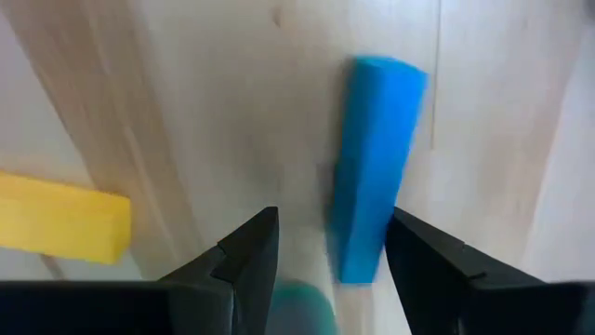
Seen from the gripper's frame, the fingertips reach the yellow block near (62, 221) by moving 4.0 in to the left, 0.1 in down and 0.1 in forward.
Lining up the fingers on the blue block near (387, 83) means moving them 0.5 in to the right and 1.9 in up.
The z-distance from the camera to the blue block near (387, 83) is 3.3 in.
